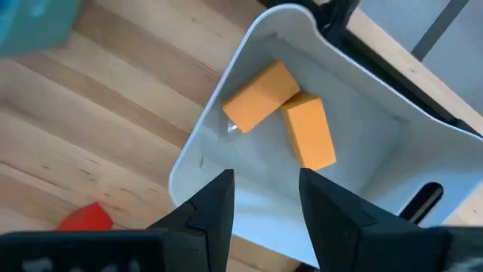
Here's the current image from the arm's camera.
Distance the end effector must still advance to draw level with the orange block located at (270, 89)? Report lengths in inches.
4.2 inches
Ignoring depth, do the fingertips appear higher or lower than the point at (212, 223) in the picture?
higher
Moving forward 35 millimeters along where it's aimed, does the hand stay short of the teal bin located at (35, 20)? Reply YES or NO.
YES
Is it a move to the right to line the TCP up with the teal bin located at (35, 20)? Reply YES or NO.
NO
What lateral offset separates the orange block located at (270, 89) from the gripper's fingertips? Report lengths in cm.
right 1.0 centimeters
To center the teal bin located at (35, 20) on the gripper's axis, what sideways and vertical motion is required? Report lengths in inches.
left 5.0 inches / up 2.7 inches
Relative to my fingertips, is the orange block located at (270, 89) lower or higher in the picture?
higher
